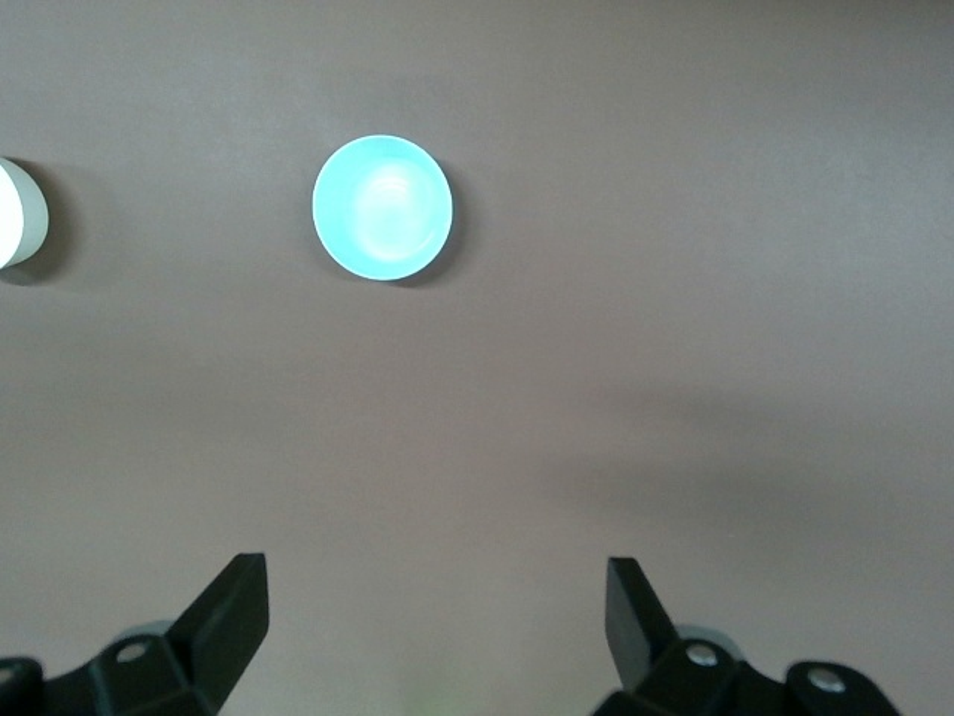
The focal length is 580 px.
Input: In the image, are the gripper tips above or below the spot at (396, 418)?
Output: The gripper tips appear below the spot at (396, 418) in the image.
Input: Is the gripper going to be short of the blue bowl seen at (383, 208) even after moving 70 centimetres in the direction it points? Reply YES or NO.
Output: NO.
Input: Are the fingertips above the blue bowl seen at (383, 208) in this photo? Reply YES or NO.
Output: NO.
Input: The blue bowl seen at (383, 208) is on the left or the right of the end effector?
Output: The blue bowl seen at (383, 208)? left.
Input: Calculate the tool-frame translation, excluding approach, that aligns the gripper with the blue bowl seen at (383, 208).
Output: You'd move 7.4 centimetres left and 15.5 centimetres up.
